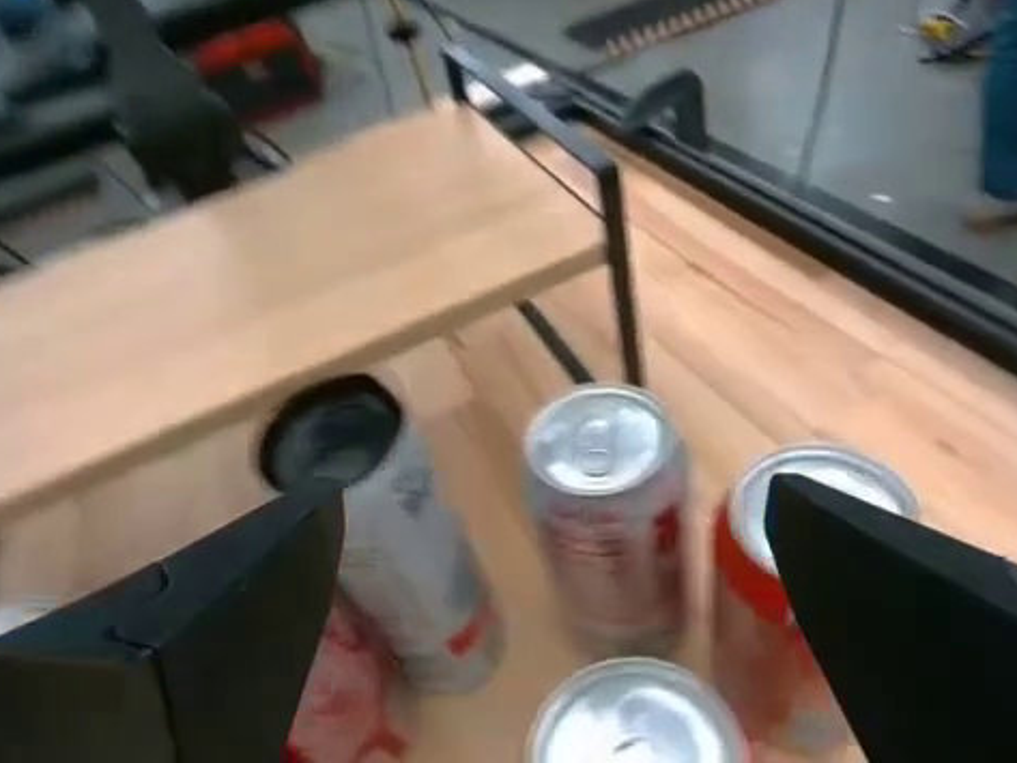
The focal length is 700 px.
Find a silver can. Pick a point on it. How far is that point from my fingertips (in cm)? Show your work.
Where the fingertips would meet: at (562, 497), depth ≈ 10.9 cm
Silver can: at (635, 712), depth ≈ 19.0 cm
Ahead = object depth - fingertip depth = 19.0 - 10.9 = 8.1 cm
Right of the fingertips ≈ 2.8 cm
Down from the fingertips ≈ 7.3 cm
Total distance = √(ahead² + right² + down²) = √(8.1² + 2.8² + 7.3²) = 11.3 cm
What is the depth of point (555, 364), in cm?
45.9
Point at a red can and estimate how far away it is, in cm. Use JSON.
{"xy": [768, 675], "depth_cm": 23.2}
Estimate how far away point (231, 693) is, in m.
0.072
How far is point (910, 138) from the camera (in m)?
2.086
